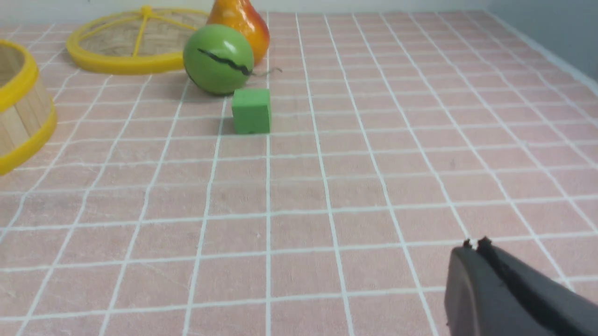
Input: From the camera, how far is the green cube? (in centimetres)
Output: 40.6 cm
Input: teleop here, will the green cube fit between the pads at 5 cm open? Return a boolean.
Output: true
